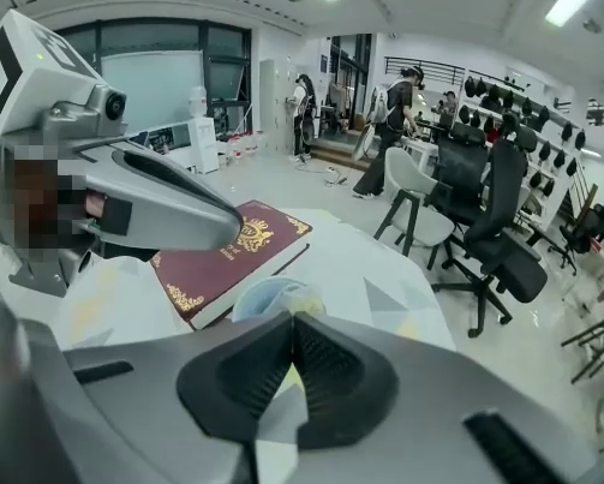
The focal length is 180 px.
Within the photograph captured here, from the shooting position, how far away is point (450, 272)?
1236 millimetres

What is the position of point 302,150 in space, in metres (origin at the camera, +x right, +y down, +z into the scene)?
(0.011, -1.722, 3.165)

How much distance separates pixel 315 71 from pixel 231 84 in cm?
207.8

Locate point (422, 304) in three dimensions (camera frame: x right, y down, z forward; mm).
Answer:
(177, 95, 239)

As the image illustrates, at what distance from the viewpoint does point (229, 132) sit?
3308 mm

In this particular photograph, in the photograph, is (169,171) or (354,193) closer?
(169,171)

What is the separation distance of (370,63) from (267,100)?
4.76 metres

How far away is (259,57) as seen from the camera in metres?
2.25

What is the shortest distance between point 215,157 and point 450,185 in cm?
309.7

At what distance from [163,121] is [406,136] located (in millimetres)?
3582

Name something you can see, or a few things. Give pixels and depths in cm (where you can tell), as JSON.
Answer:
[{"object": "maroon book", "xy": [245, 258], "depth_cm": 23.0}, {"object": "pale blue cup", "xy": [274, 299]}]

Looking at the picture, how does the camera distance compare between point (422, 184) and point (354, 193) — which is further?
point (354, 193)

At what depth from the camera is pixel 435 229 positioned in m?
0.89

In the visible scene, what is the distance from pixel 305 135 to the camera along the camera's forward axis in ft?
9.14

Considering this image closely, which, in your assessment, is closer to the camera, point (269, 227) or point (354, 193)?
point (269, 227)

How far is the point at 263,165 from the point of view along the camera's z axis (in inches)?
112.75

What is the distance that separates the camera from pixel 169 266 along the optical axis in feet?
0.68

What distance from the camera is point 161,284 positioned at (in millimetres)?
185
